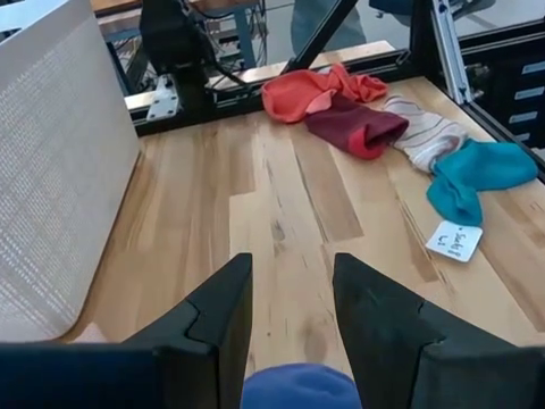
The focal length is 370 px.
Check which of the surface at column 109, row 184 and the surface at column 481, row 197 is farther from the camera. Answer in JSON.
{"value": "surface at column 109, row 184"}
Check which of the teal sock located at column 479, row 169 and the surface at column 178, row 208 is farther from the camera. Answer in JSON.
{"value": "surface at column 178, row 208"}
Check which of the surface at column 86, row 294 and the surface at column 176, row 135 is farther from the camera. Answer in JSON.
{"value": "surface at column 176, row 135"}
Check which of the surface at column 327, row 377 and the surface at column 378, row 127 is farther from the camera. Answer in JSON.
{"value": "surface at column 378, row 127"}
how far apart the surface at column 481, row 197 and the teal sock located at column 479, row 169
Use centimetres. Answer in JSON.
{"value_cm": 2.8}
how far the surface at column 109, row 184 from the surface at column 378, row 127
Use centimetres. Answer in JSON.
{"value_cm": 32.6}
